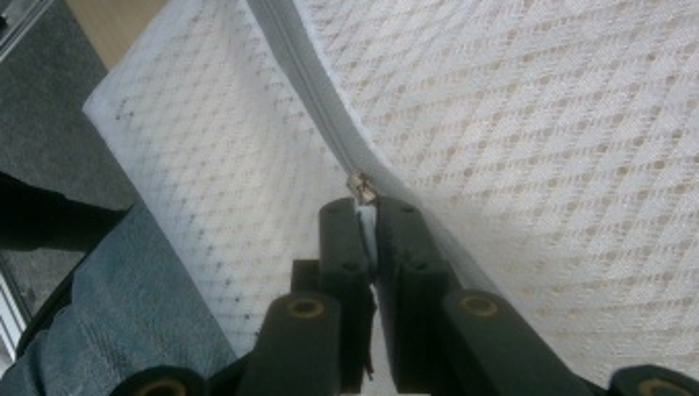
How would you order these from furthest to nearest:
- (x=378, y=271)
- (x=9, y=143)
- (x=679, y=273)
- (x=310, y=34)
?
1. (x=9, y=143)
2. (x=310, y=34)
3. (x=679, y=273)
4. (x=378, y=271)

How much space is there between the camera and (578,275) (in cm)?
13.1

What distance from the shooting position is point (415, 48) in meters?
0.145

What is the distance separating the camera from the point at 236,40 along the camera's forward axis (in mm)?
162

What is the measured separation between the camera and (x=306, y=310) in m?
0.070

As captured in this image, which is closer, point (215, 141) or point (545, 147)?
point (545, 147)

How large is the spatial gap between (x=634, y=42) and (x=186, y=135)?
145mm

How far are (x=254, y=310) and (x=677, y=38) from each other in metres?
0.149

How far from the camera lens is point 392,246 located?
0.083 metres

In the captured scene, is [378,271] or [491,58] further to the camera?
[491,58]

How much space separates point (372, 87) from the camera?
0.147 m

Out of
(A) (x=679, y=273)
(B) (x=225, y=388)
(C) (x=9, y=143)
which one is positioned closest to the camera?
(B) (x=225, y=388)

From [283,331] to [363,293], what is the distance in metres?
0.019

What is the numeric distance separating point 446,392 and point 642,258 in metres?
0.087

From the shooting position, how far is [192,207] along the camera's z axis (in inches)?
6.33

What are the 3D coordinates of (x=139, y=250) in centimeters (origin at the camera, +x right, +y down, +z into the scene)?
(-10.7, 2.7, 22.2)

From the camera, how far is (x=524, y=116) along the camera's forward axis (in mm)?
136

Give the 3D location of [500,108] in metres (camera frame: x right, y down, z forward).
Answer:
(0.045, -0.027, 0.137)

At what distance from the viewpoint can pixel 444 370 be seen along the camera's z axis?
71mm

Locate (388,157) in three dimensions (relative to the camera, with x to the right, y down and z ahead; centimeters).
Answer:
(1.2, -1.3, 14.4)

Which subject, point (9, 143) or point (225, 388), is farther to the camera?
point (9, 143)

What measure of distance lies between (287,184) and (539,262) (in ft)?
0.270

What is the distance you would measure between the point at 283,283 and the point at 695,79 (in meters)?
0.133
